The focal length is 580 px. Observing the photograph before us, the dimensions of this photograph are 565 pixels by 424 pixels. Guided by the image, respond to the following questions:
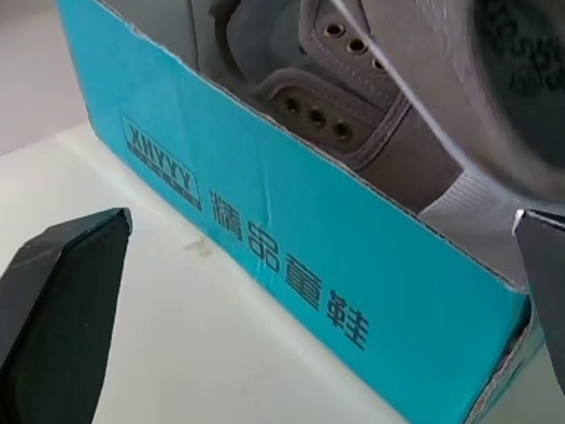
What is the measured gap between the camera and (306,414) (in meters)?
0.193

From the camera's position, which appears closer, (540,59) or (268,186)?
(540,59)

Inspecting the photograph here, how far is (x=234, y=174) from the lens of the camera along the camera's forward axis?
189mm

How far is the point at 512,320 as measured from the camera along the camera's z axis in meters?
0.126

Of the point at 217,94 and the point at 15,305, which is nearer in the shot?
the point at 15,305

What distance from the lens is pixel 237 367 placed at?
0.206 m

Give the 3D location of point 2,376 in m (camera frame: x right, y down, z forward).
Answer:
(-0.030, 0.017, 0.061)

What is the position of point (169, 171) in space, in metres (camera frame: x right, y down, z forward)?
(-0.045, -0.016, 0.233)

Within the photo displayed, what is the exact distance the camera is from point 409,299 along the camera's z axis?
152mm

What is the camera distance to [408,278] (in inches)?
5.80

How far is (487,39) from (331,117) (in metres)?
0.125

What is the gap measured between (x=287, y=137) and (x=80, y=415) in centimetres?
9.3

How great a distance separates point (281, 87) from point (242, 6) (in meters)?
0.047

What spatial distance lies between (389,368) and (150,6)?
192mm

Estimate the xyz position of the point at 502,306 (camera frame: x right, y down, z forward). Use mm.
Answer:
(48, 21, 127)

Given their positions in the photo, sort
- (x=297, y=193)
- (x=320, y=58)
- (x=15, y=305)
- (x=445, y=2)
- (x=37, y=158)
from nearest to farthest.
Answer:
(x=15, y=305)
(x=445, y=2)
(x=297, y=193)
(x=320, y=58)
(x=37, y=158)

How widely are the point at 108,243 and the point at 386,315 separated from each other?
3.72 inches

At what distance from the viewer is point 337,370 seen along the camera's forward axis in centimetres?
20.4

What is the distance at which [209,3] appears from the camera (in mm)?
289

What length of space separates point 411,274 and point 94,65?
0.160m

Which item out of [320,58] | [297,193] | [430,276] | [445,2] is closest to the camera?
[445,2]

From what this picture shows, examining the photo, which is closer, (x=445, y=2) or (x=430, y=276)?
(x=445, y=2)

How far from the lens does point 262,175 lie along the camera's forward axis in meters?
0.175
